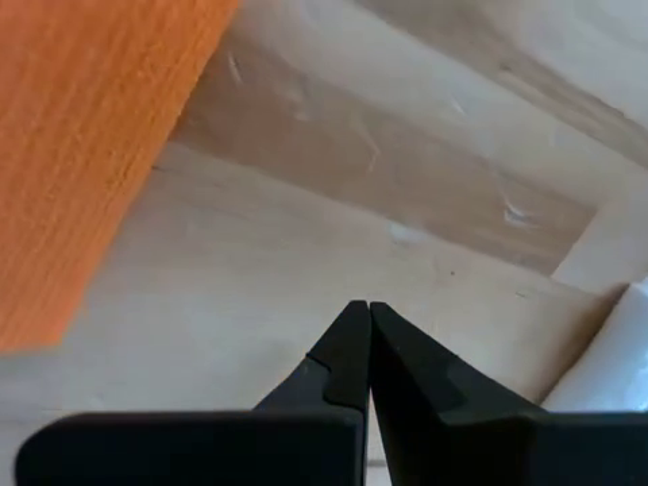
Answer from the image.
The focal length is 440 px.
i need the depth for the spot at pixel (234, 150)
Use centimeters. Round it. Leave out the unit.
10
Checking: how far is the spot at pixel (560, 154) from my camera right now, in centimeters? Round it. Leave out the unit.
12
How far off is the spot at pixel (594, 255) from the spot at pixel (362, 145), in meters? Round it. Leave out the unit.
0.09
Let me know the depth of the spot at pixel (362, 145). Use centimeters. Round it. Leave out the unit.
11
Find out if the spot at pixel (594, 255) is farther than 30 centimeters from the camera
No
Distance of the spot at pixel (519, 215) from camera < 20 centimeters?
Yes
